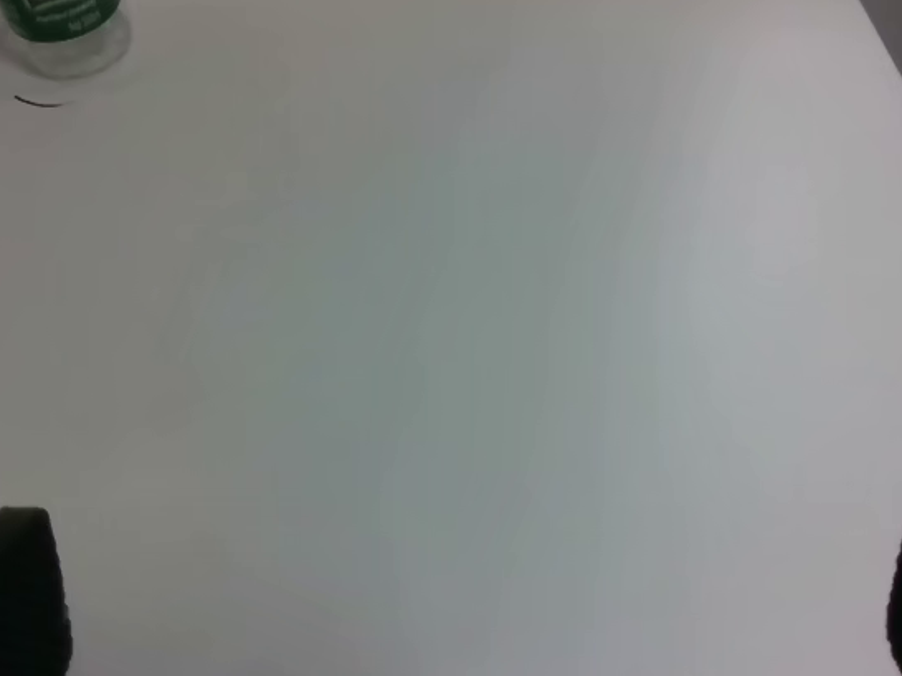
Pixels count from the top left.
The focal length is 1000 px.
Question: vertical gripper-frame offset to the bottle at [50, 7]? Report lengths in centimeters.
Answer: up by 3.5 cm

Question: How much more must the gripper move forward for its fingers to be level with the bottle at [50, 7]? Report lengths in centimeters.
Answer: roughly 38.6 cm

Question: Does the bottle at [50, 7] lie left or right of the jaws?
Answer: left

